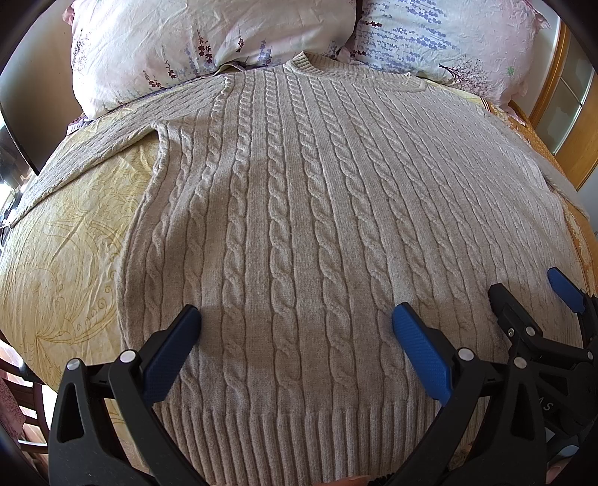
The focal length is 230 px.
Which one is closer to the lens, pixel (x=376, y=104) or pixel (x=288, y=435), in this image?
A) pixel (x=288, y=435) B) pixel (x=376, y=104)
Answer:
A
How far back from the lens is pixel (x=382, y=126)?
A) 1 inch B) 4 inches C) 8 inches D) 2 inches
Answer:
C
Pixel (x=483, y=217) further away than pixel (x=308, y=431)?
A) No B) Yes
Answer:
B
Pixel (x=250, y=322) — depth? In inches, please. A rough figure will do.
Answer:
4 inches
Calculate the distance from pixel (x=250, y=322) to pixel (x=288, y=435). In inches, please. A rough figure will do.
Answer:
2 inches
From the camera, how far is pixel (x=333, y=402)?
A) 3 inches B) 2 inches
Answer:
A
